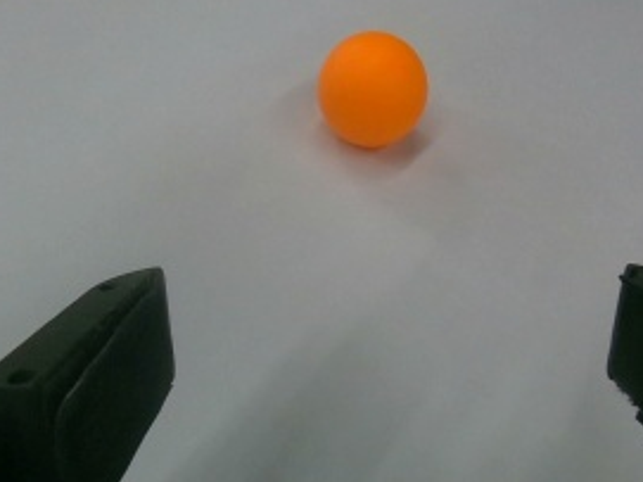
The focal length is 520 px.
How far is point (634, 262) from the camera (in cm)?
17.8
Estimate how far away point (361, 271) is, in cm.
16.6
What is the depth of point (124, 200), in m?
0.173
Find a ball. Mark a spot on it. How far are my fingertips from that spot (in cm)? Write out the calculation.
Where the fingertips would meet: pixel (383, 293), depth ≈ 11.4 cm
Ball: pixel (373, 89), depth ≈ 17.2 cm
Ahead = object depth - fingertip depth = 17.2 - 11.4 = 5.8 cm
Right of the fingertips ≈ 0.2 cm
Down from the fingertips ≈ -6.4 cm
Total distance = √(ahead² + right² + down²) = √(5.8² + 0.2² + (-6.4)²) = 8.6 cm
